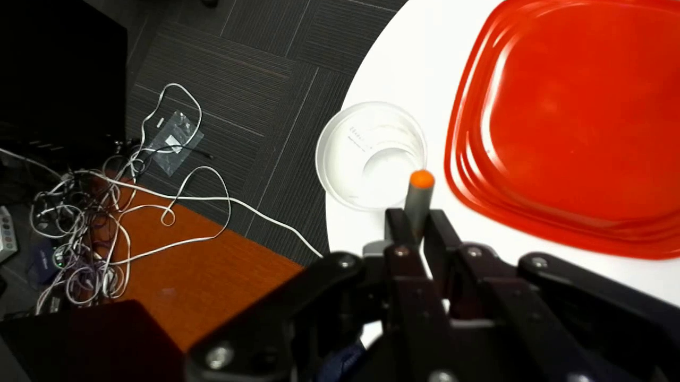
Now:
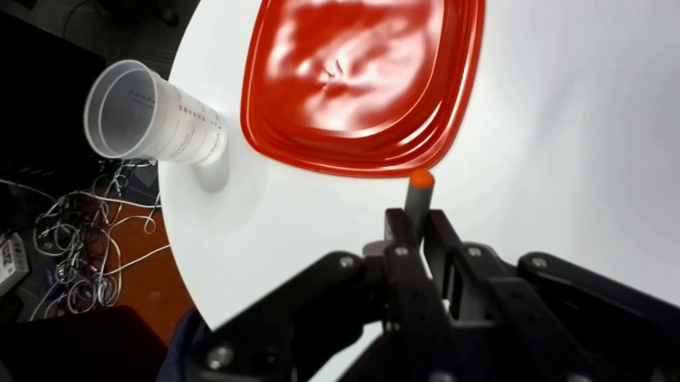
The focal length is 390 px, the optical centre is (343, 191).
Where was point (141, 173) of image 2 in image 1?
[162, 159]
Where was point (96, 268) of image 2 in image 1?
[101, 256]
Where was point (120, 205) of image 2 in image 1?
[133, 190]
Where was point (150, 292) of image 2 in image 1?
[163, 287]
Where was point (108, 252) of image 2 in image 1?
[116, 240]
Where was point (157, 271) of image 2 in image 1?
[172, 267]
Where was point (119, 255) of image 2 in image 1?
[129, 245]
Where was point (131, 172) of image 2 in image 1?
[150, 157]
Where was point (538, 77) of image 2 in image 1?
out of view
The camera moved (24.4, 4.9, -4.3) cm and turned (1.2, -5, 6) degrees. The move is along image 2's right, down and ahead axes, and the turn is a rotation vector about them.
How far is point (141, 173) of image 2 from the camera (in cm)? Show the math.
Match in image 1: (162, 159)
Lens distortion: small
Corrected for the turn = (162, 159) rotated by (-1.2, 5, -6) degrees = (200, 185)
Parallax in x = 200 - 141 = 59 px
Pixels from centre = 200 - 343 = -143 px
Depth = (focal length * move right - pixels from centre * move ahead) / parallax = (390 * 24.4 - (-143) * (-4.3)) / 59 = (9516 - 614.9) / 59 = 8901.1 / 59 = 150.9 cm
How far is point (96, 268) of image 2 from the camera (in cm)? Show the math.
Match in image 1: (101, 256)
Lens distortion: small
Corrected for the turn = (101, 256) rotated by (-1.2, 5, -6) degrees = (153, 283)
Parallax in x = 153 - 96 = 57 px
Pixels from centre = 153 - 343 = -190 px
Depth = (focal length * move right - pixels from centre * move ahead) / parallax = (390 * 24.4 - (-190) * (-4.3)) / 57 = (9516 - 817) / 57 = 8699 / 57 = 152.6 cm
